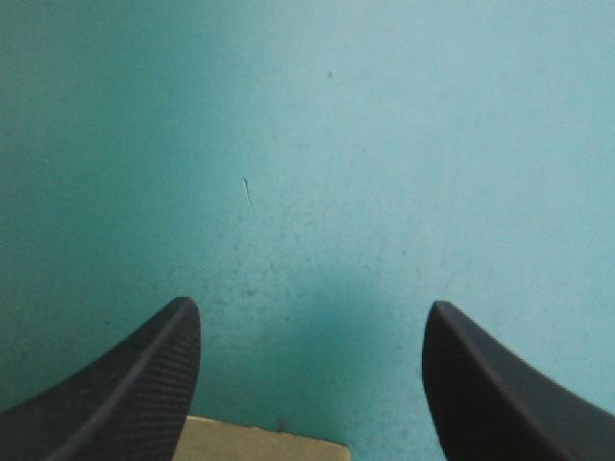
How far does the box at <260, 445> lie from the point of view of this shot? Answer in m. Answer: 0.270 metres
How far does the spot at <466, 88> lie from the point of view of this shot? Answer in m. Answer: 0.305 metres
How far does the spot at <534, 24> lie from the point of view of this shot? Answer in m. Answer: 0.311 metres
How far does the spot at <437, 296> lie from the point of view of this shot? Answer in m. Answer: 0.281 metres
